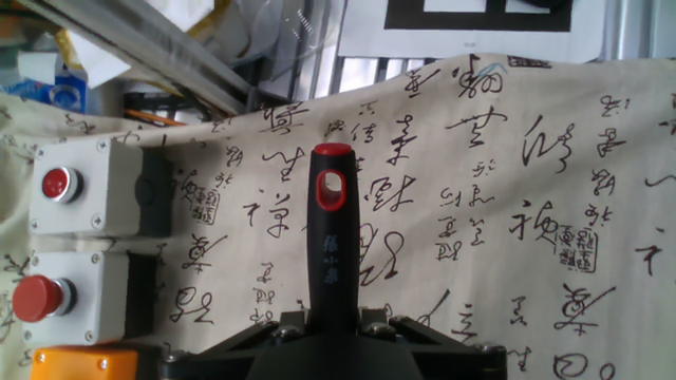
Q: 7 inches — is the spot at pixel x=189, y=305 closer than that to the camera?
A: no
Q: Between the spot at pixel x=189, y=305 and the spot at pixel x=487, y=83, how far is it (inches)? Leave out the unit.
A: 12.2
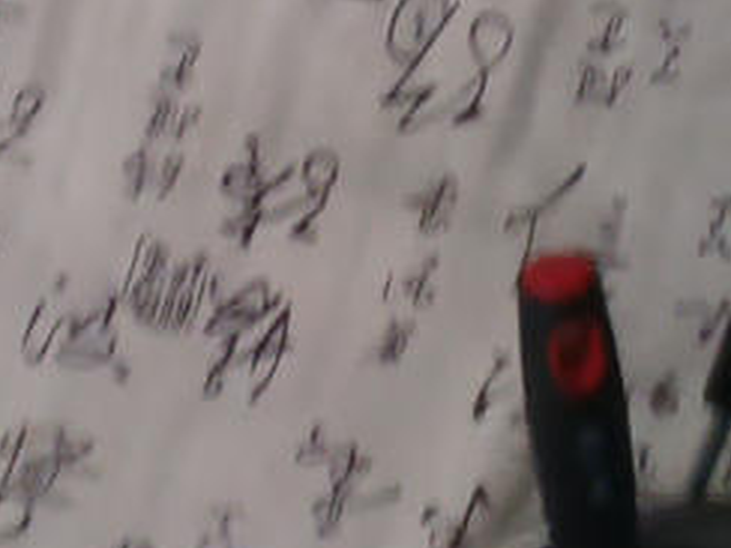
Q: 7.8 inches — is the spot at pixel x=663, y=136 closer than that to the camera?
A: no
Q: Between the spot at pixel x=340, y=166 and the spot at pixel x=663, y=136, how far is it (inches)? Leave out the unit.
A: 4.5
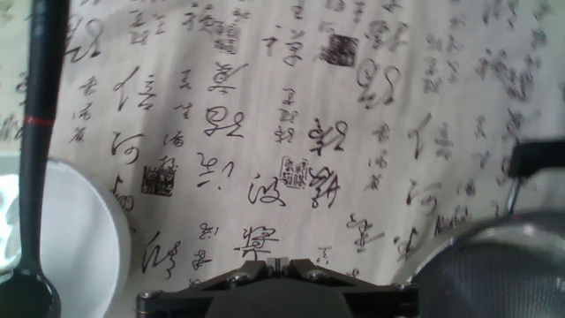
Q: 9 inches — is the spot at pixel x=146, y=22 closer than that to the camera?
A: no
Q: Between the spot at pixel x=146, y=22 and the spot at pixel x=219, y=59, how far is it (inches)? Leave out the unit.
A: 3.3
